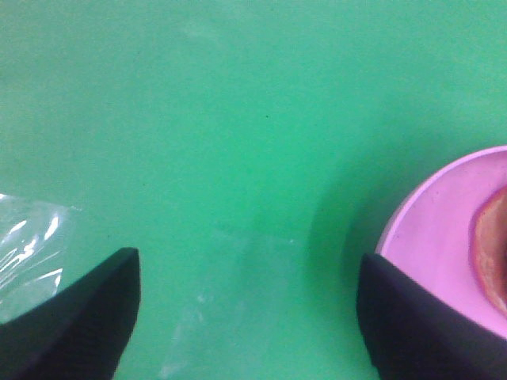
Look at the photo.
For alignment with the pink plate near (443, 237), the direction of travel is right.
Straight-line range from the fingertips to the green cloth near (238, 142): 6 inches.
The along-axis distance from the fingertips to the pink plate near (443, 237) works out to 5 inches.
